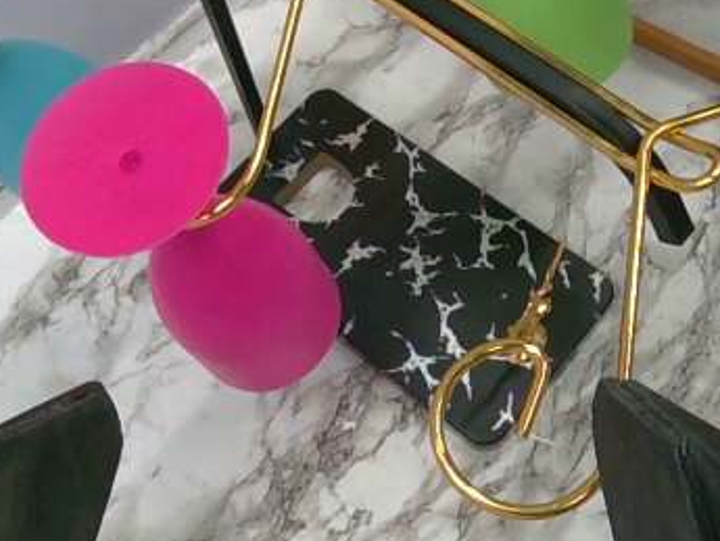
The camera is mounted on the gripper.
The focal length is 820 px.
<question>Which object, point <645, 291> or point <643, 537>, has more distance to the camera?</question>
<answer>Point <645, 291></answer>
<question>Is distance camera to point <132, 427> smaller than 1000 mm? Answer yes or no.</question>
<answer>Yes</answer>
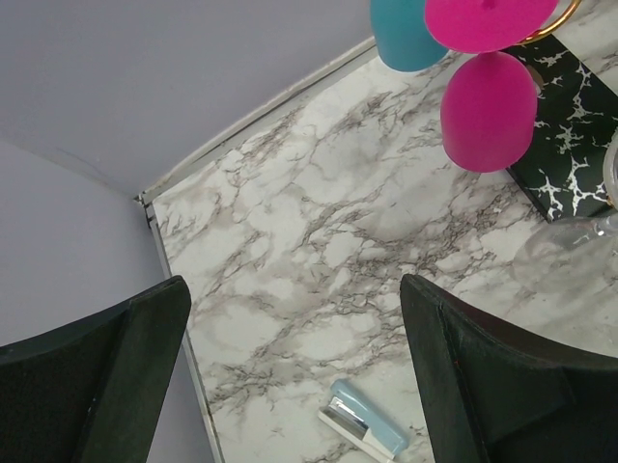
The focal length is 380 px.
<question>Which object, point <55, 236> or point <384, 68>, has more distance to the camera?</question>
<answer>Point <384, 68></answer>
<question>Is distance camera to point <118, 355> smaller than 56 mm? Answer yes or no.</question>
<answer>No</answer>
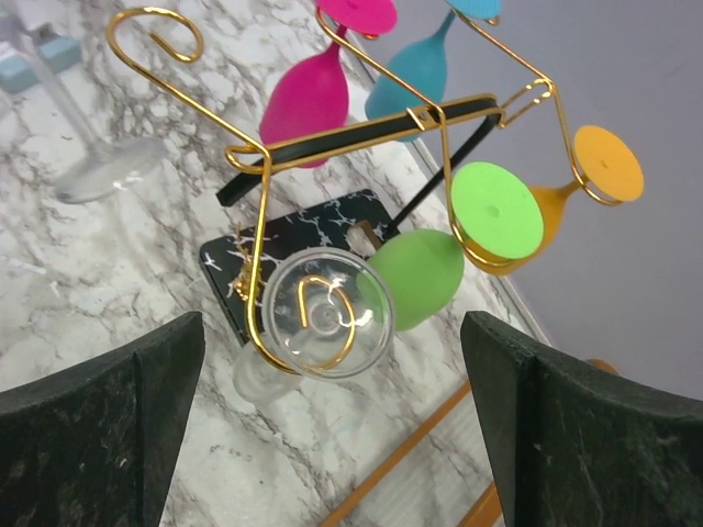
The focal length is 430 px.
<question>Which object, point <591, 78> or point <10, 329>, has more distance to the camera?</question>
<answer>Point <591, 78></answer>
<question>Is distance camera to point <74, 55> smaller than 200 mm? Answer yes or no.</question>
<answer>No</answer>
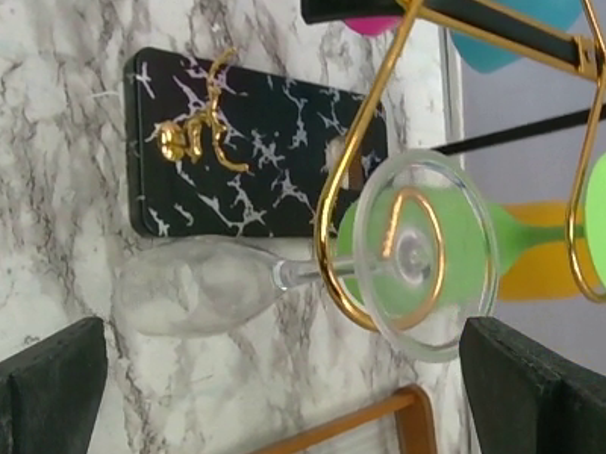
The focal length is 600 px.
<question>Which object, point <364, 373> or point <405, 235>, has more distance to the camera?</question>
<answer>Point <364, 373></answer>
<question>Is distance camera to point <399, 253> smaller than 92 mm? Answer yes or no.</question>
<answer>No</answer>
